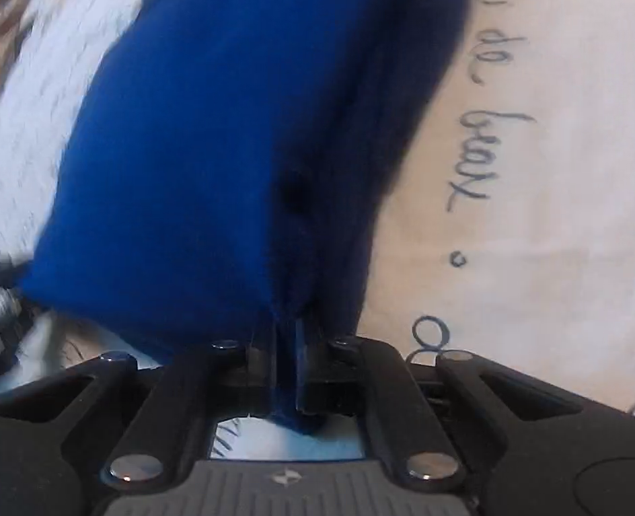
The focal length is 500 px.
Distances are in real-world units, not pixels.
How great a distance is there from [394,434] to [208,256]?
4.35 inches

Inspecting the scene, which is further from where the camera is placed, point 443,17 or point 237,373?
point 443,17

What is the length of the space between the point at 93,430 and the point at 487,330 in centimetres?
10.6

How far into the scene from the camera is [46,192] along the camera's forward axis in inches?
13.57

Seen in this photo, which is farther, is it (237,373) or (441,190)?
(441,190)

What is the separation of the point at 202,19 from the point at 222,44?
0.029 m

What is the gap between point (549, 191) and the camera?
5.38 inches

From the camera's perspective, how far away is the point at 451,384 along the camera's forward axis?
0.084 m

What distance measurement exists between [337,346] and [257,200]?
59 millimetres

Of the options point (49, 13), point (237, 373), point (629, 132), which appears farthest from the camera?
point (49, 13)

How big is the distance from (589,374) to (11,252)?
395 mm

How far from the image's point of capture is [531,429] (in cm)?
6.6

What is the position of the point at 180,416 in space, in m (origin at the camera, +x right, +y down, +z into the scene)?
(-0.020, 0.024, 0.070)

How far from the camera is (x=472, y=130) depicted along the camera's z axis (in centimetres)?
15.8

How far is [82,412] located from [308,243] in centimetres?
9.0

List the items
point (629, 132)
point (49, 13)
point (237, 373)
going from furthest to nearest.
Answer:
1. point (49, 13)
2. point (629, 132)
3. point (237, 373)

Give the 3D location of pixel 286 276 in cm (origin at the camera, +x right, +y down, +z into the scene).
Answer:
(-0.9, 0.5, 14.2)

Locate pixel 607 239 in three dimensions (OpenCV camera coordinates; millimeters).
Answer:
(80, -3, 122)

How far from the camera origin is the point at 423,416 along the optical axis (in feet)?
0.236

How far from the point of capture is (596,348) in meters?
0.116

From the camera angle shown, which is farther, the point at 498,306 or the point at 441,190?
the point at 441,190

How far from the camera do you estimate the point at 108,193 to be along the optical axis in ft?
0.633

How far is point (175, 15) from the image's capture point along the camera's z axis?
0.206 m
